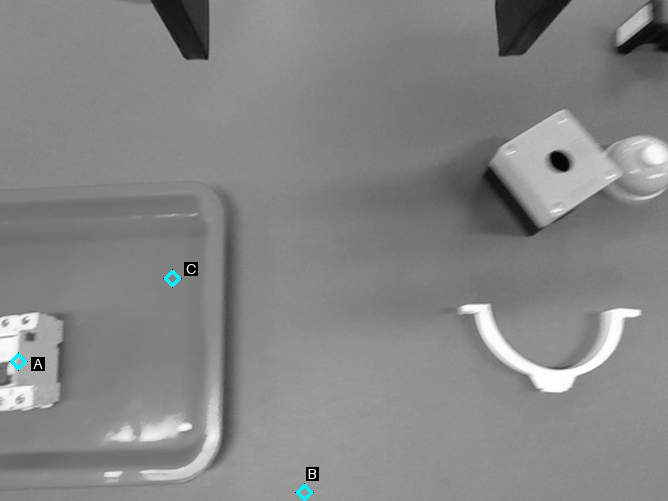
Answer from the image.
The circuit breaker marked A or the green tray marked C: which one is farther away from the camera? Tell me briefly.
The green tray.
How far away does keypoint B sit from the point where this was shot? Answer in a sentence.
It's about 41.7 cm away.
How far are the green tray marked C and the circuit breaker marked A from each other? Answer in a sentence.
It comes to 14.0 cm.
